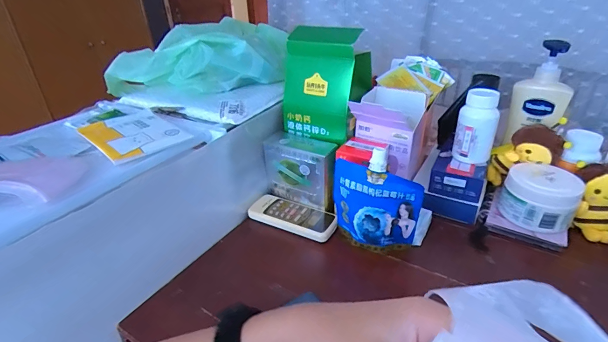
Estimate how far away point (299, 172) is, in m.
0.508
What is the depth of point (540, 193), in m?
0.451
